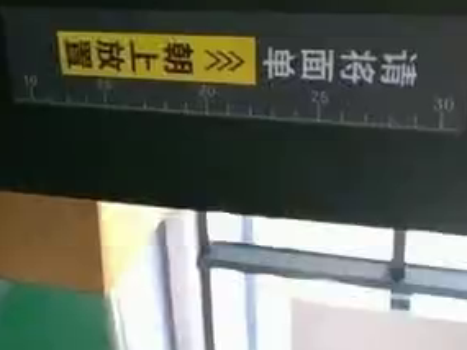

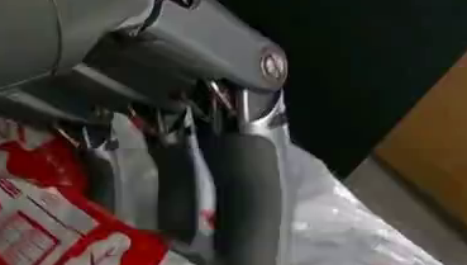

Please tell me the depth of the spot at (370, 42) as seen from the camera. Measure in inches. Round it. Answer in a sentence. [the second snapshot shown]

The depth is 9 inches.

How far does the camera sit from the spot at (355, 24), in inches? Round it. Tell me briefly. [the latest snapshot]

9 inches, roughly.

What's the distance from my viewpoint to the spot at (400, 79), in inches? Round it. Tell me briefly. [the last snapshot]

Around 10 inches.

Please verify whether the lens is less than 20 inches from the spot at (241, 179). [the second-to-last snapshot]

yes

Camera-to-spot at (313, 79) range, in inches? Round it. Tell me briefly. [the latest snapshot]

About 10 inches from the camera.

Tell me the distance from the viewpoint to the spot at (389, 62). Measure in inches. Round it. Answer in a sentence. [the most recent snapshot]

That's 9 inches.

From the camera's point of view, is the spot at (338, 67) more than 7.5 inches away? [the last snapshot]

yes

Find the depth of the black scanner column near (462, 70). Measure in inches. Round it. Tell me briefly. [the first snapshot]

Roughly 10 inches from the viewpoint.

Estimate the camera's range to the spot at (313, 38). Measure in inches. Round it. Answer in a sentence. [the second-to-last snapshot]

Its depth is about 10 inches.

